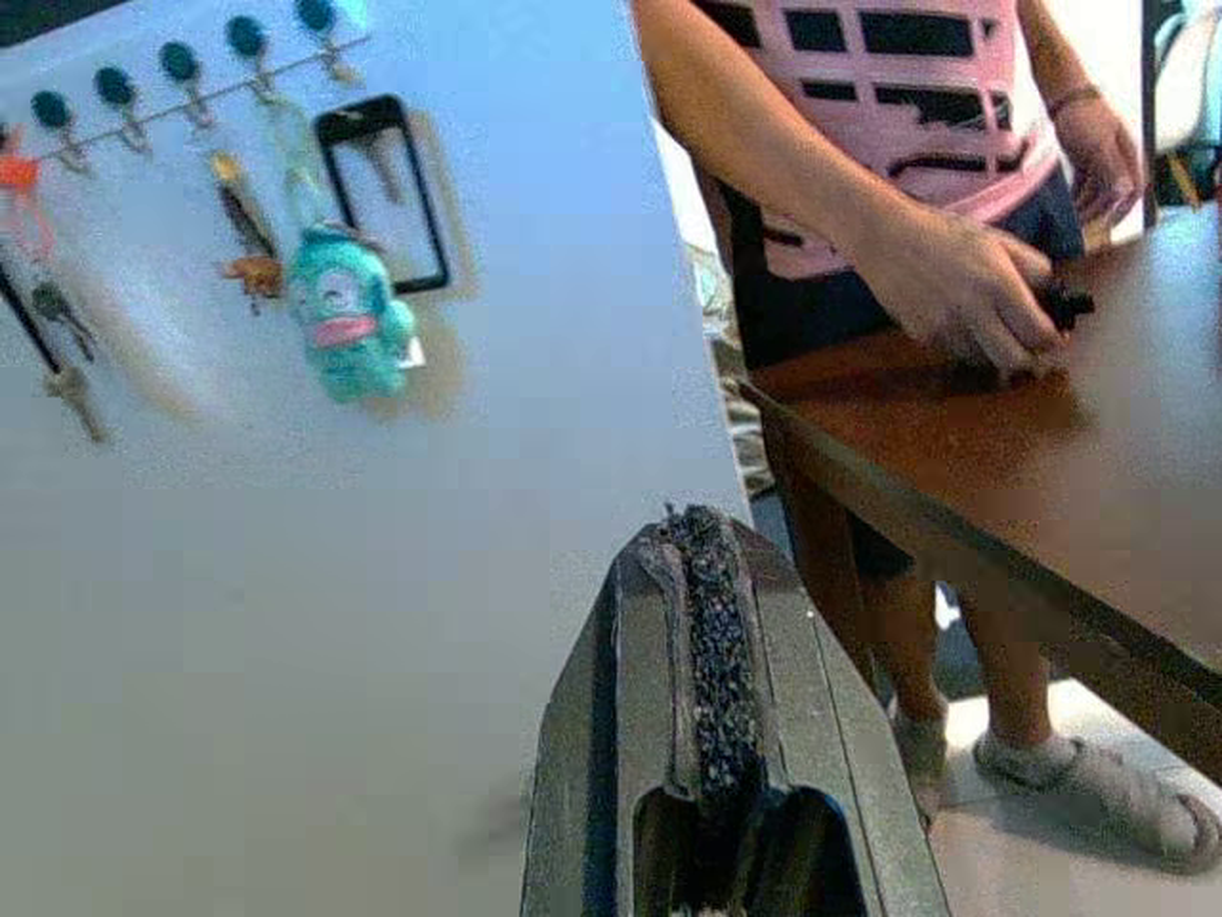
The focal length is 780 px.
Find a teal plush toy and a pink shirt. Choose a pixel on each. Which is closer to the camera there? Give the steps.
Teal plush toy: pixel (363, 344), depth: about 46.0 cm
Pink shirt: pixel (909, 125), depth: about 68.3 cm
Compare the depths: 46.0 < 68.3
Answer: teal plush toy
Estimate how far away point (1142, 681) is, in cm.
30.7
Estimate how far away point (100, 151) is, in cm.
44.5
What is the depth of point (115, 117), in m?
0.439
